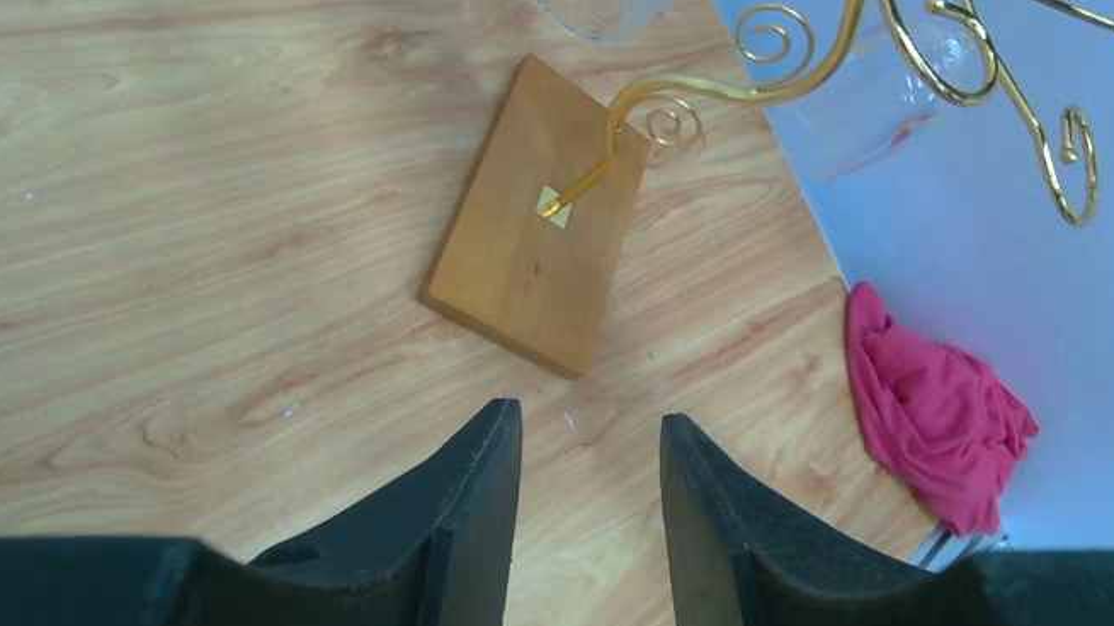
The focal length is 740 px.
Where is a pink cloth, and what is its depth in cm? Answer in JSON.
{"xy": [946, 422], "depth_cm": 66.5}
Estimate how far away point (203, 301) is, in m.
0.39
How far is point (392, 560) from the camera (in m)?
0.07
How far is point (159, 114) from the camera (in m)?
0.40
